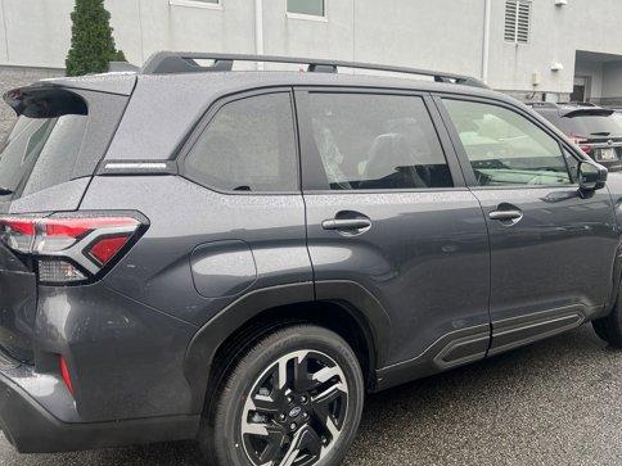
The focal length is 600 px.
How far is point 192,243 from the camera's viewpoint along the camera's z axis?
2213 mm

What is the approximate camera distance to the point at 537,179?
3.49 m

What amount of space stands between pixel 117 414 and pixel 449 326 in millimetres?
1604

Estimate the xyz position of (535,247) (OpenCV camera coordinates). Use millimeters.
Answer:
(1221, 77, 3229)

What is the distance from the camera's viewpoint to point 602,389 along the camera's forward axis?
352cm

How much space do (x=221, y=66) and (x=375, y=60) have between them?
13150 millimetres

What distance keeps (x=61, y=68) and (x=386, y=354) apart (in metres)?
10.8

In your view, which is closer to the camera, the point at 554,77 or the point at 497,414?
the point at 497,414

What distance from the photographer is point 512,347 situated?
3.32 meters

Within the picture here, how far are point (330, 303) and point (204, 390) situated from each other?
65 centimetres

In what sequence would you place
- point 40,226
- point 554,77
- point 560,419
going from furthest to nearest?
1. point 554,77
2. point 560,419
3. point 40,226

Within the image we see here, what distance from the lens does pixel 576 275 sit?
11.5ft

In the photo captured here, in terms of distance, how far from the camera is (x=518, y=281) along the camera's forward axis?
3203 millimetres

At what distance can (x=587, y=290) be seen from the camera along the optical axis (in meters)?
3.59

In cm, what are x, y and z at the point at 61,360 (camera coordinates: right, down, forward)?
(-87, 44, 211)

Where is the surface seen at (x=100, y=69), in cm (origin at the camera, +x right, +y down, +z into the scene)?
(-373, -290, 1085)

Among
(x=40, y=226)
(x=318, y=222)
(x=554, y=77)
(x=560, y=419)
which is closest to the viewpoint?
(x=40, y=226)

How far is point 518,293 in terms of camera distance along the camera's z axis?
127 inches

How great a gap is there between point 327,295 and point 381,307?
0.31m

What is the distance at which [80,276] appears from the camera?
2075mm

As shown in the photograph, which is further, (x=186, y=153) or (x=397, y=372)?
(x=397, y=372)

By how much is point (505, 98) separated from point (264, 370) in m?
2.15

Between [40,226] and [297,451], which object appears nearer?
[40,226]
